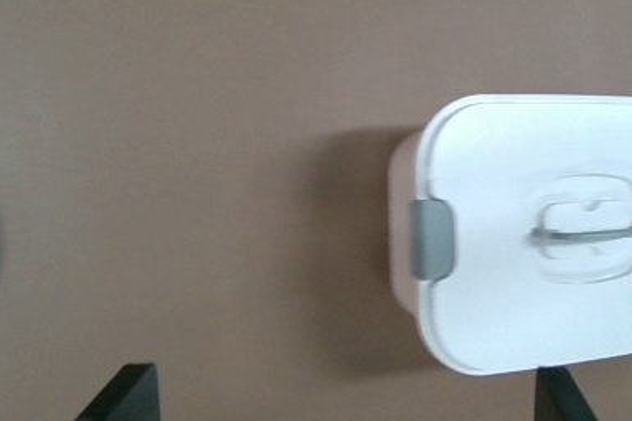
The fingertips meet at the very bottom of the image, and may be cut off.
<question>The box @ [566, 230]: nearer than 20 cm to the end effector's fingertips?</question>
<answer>No.</answer>
